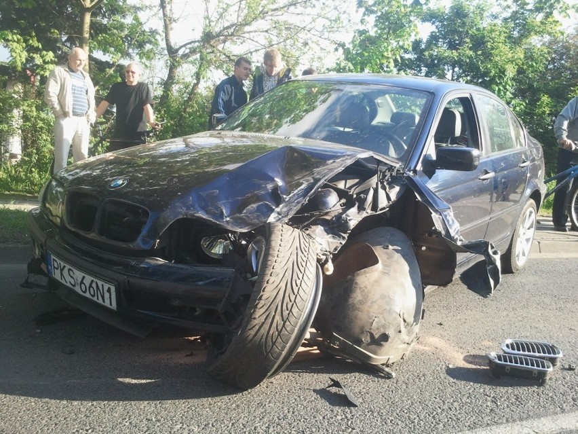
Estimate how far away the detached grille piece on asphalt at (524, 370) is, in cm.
348.8
